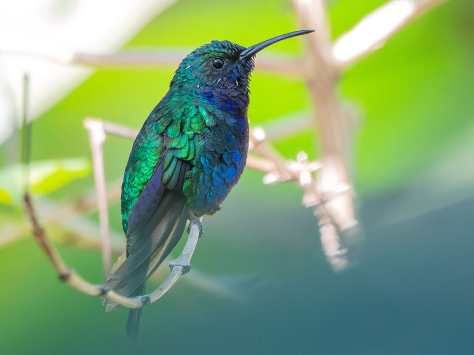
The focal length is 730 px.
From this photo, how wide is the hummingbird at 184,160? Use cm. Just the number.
3

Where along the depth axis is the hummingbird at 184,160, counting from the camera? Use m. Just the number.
0.23

